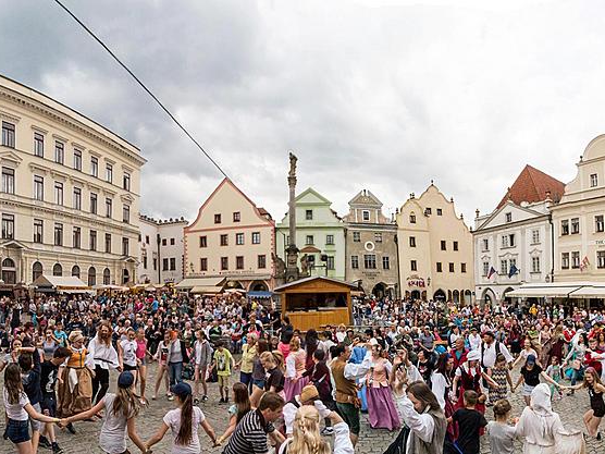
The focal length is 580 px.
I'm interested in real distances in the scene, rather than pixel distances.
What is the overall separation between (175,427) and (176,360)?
722cm

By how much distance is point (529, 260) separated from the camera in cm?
4742

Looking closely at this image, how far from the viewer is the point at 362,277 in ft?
182

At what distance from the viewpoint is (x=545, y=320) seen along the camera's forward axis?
24.6 meters

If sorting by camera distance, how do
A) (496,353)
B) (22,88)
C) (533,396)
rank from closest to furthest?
(533,396), (496,353), (22,88)

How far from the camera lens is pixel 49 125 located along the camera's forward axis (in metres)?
45.2

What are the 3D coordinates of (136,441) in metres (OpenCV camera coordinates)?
(-1.70, 2.21, 6.03)

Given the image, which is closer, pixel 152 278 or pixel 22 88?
pixel 22 88

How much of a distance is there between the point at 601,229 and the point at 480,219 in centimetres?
1431

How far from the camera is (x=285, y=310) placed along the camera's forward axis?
25.1 metres

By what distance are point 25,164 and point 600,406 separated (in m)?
42.4

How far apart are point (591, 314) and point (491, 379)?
21.7 meters

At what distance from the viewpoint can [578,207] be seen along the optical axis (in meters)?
43.3

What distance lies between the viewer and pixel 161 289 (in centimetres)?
5038

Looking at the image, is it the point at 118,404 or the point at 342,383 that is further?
the point at 342,383

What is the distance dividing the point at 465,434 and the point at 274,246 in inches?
1899

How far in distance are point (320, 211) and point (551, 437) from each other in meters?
49.4

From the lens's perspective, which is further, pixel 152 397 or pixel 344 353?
pixel 152 397

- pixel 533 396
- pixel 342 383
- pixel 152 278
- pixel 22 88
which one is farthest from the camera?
pixel 152 278

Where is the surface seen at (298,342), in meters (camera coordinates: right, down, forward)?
(-0.07, 2.15, 10.81)

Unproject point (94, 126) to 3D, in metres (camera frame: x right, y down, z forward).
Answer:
(-18.09, -8.70, 51.14)

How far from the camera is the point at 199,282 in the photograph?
55781 millimetres

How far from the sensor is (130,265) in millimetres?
54702
